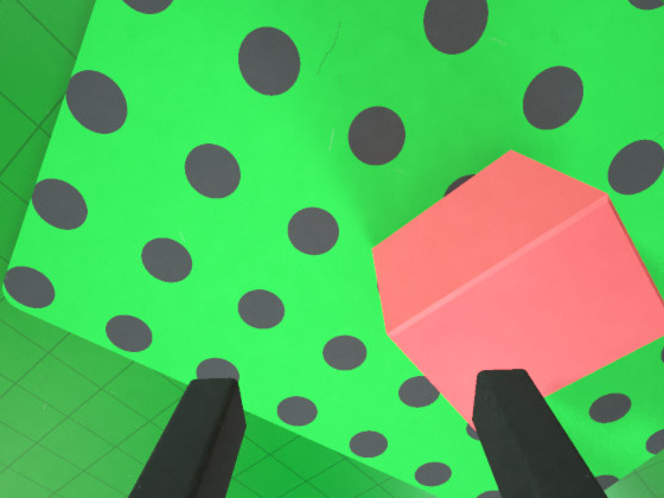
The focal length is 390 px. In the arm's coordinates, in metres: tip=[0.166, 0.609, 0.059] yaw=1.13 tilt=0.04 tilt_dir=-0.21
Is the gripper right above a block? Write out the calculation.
Block: pixel (516, 282)
Going straight down, the gripper lands at: (350, 257)
Error right in the image ≈ 0.047 m
Error up in the image ≈ 0.022 m (measured in the arm's xy plane; from this camera angle, the point appears below the landing spot)
Image right, in the arm's axes = (cos(yaw), sin(yaw)) = (cos(1.13), sin(1.13)) = (0.427, 0.904)
Image up, in the arm's axes = (-sin(yaw), cos(yaw)) = (-0.904, 0.427)
Move = error right * image right + error up * image up = 0.047 * (0.427, 0.904) + 0.022 * (-0.904, 0.427) = (0.000, 0.052) m
Target = tip + move = (0.166, 0.609) + (0.000, 0.052) = (0.166, 0.661) m
Length of the move = sqrt(0.000^2 + 0.052^2) = 0.052 m
Lined up (within 0.02 m)? 0.052 >= 0.02, so no
